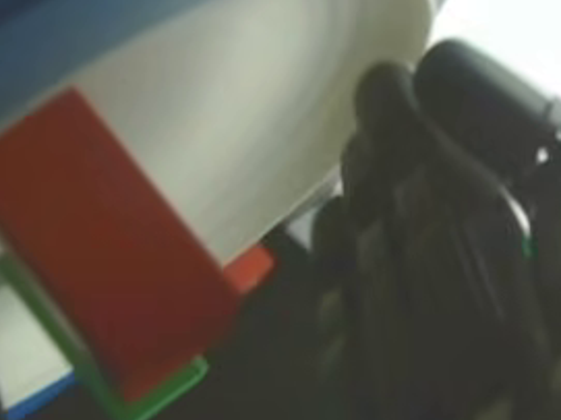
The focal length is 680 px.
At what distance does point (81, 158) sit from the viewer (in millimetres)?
153

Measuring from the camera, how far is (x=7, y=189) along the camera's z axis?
0.487 ft

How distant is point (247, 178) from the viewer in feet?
0.907

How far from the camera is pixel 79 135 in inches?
6.11

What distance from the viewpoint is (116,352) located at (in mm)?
137

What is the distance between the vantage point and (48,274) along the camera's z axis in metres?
0.143

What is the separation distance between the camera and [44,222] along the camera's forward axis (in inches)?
5.77
